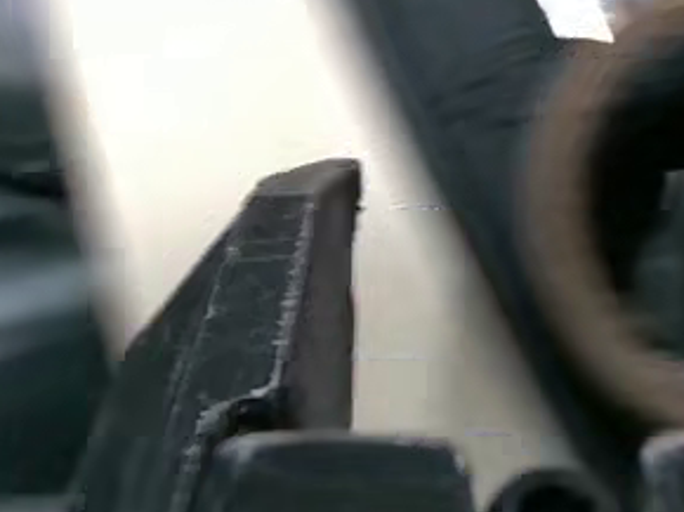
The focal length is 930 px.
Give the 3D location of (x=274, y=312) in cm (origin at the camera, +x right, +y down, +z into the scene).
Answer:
(-0.5, 0.4, 7.3)

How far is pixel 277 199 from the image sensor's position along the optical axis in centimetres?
9.0

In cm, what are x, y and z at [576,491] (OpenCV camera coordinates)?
(1.5, 1.5, 5.9)

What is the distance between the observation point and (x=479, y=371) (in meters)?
0.128

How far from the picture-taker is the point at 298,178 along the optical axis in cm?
10.8

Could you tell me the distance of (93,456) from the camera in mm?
69

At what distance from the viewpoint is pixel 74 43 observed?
156 mm

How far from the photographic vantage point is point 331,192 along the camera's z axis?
0.335ft

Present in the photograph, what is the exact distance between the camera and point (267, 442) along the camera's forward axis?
0.063 m

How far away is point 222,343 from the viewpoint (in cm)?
7.0

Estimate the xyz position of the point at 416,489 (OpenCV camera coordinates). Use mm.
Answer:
(5, 14, 60)

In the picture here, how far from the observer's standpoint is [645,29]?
0.362ft
